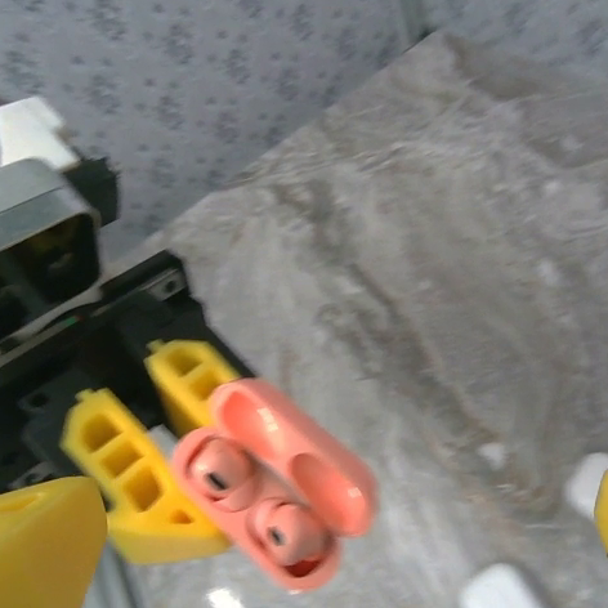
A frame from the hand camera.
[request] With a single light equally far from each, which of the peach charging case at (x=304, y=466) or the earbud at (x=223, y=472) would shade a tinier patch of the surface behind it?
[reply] The earbud.
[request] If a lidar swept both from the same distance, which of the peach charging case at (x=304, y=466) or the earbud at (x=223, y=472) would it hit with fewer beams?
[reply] The earbud.
